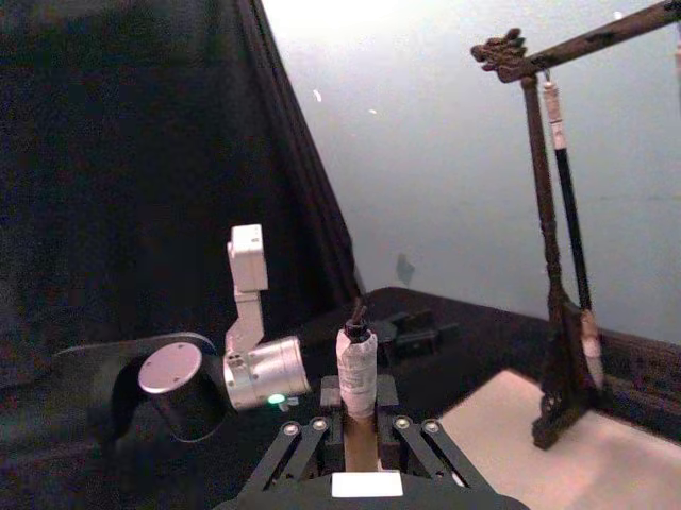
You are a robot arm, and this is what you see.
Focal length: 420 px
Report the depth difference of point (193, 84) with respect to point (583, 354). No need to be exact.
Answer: Compared with point (583, 354), point (193, 84) is farther from the lens by 527 millimeters.
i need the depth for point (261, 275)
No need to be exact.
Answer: Point (261, 275) appears at a camera distance of 321 millimeters.
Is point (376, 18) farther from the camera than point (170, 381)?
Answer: yes
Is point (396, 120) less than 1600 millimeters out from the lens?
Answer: yes
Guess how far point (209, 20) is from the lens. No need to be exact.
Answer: In this image, the depth of point (209, 20) is roughly 917 millimeters.
